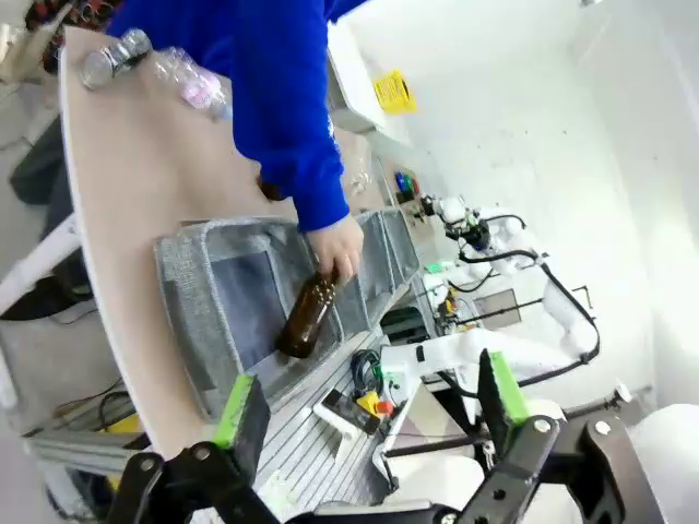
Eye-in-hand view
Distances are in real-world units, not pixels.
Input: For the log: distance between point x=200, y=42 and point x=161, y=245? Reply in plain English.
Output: Around 15.2 inches.
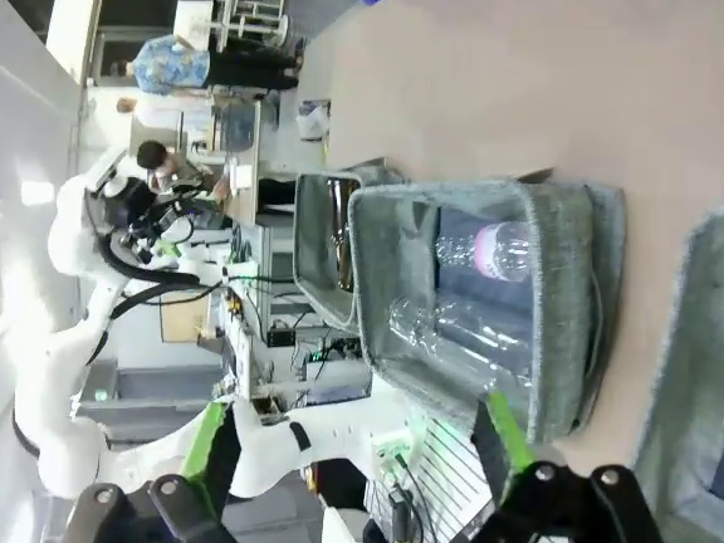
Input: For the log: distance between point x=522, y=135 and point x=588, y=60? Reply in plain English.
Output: Around 4.2 inches.
